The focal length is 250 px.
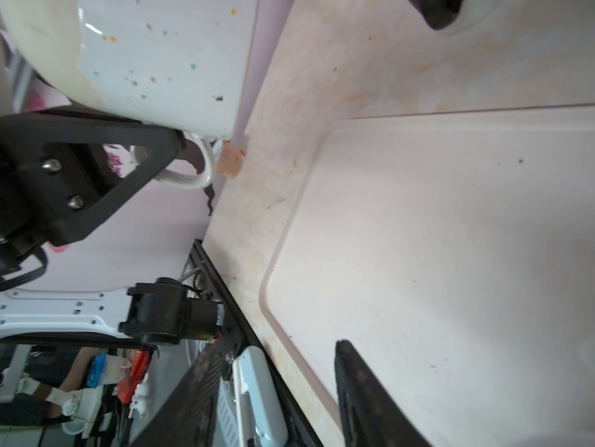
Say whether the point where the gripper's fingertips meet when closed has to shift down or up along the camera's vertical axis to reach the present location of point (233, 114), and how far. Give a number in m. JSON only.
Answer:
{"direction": "up", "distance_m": 0.096}

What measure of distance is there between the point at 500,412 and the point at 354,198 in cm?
19.2

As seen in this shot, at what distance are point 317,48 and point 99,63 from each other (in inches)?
18.12

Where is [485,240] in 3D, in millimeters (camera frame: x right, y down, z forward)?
(133, 11, 192)

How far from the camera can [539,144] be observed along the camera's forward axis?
0.183 m

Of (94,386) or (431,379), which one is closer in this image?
(431,379)

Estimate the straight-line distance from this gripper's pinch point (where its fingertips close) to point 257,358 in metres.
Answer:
0.259

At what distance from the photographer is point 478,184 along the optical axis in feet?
0.670

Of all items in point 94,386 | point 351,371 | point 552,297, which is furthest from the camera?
point 94,386

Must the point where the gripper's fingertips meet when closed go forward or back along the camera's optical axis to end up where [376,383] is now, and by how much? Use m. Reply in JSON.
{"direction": "back", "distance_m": 0.021}

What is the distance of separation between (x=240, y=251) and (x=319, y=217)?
212 mm

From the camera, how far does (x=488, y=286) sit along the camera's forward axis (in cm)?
18.4

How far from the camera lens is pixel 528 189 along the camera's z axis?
18.2cm

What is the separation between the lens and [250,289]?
412 millimetres

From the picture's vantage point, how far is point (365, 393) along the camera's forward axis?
0.071 m

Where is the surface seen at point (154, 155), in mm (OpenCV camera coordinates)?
(-85, -37, 139)

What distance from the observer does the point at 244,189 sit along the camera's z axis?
54.1 centimetres

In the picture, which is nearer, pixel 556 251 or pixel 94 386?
pixel 556 251

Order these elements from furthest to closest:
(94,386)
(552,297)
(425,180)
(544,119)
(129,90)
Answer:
1. (94,386)
2. (425,180)
3. (544,119)
4. (552,297)
5. (129,90)

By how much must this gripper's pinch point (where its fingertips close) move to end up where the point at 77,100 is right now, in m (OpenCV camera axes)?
(-0.095, -0.101, 0.012)

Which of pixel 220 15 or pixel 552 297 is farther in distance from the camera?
pixel 552 297

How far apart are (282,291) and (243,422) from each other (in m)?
0.143

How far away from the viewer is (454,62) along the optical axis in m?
0.249

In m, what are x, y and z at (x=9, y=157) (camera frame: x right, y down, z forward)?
(-0.147, -0.031, 0.113)

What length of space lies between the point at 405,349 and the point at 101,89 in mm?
255

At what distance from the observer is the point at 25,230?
127 mm

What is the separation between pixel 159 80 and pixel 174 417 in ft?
0.377
